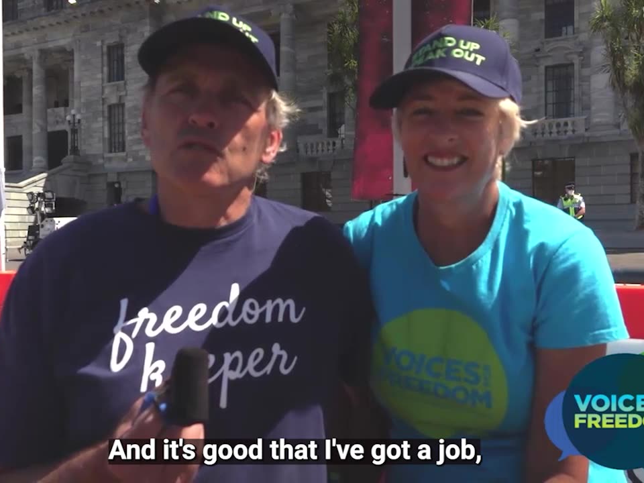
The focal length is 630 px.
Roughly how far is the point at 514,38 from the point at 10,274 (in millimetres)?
28938

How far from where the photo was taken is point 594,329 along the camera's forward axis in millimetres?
1959

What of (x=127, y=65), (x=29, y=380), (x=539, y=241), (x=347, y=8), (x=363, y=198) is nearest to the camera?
(x=29, y=380)

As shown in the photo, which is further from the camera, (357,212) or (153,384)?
(357,212)

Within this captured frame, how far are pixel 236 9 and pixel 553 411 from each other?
3628cm

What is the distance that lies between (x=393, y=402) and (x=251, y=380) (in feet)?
2.01

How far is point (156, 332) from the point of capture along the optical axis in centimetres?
177

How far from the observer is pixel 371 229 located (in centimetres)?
242

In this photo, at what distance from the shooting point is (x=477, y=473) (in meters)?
2.11

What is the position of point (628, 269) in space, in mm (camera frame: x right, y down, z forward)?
(2042, 186, 4291)

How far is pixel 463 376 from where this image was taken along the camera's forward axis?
6.84 feet

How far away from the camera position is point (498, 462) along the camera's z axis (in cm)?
211

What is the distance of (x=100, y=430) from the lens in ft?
5.55

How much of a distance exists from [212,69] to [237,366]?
2.95 ft

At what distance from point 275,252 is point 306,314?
225 mm

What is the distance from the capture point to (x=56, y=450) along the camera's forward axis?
5.84 ft

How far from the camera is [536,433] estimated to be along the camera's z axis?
6.74ft

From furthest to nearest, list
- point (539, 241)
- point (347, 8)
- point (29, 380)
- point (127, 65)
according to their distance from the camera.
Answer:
point (127, 65) > point (347, 8) > point (539, 241) > point (29, 380)

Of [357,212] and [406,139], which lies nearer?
[406,139]

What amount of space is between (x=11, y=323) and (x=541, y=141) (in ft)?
101

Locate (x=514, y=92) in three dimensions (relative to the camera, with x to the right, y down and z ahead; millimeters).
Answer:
(643, -497, 2131)

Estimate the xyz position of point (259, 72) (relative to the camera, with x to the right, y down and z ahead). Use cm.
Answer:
(-19, -52, 194)

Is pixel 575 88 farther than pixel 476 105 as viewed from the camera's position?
Yes
